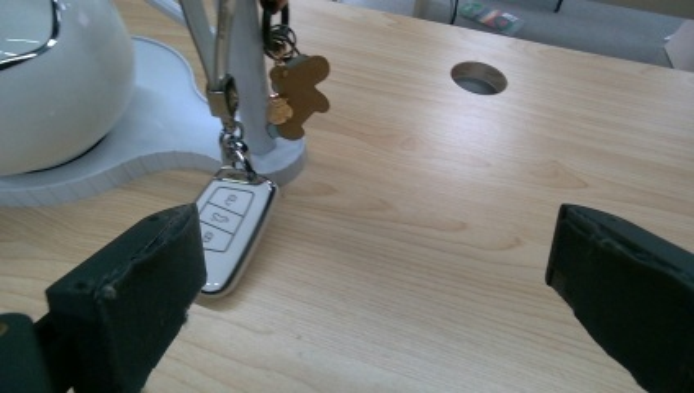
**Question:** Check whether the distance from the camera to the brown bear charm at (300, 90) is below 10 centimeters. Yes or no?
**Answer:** no

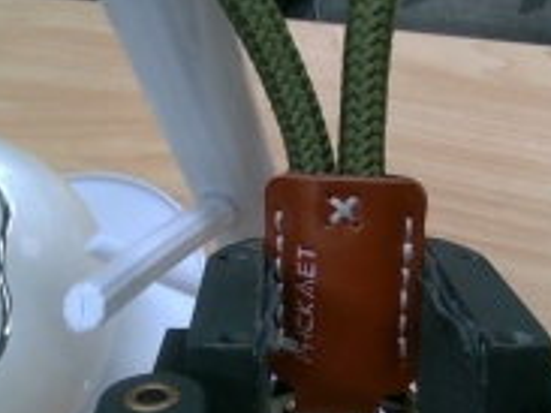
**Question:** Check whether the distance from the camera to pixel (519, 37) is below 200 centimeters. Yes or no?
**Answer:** yes

